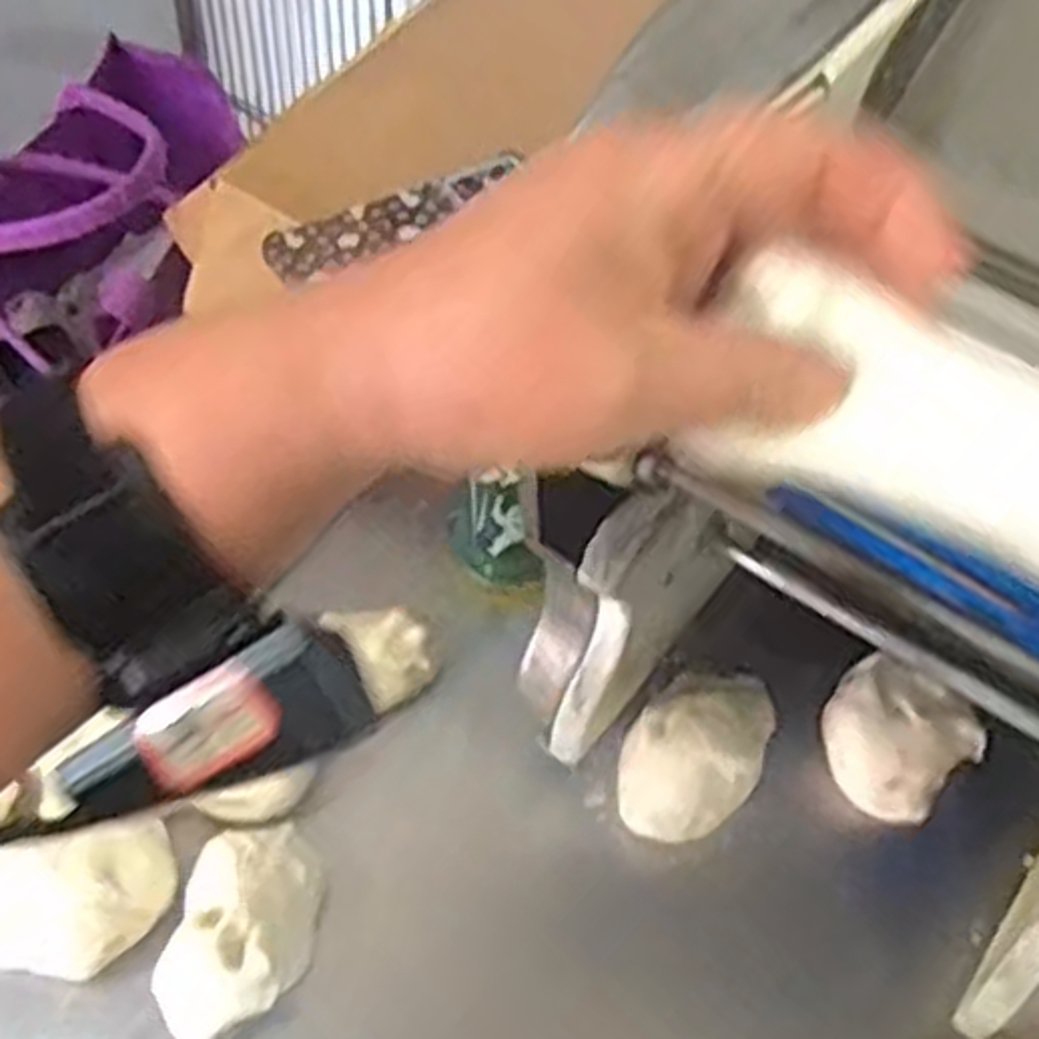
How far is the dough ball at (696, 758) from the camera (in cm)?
62.2
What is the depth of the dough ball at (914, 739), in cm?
62.8
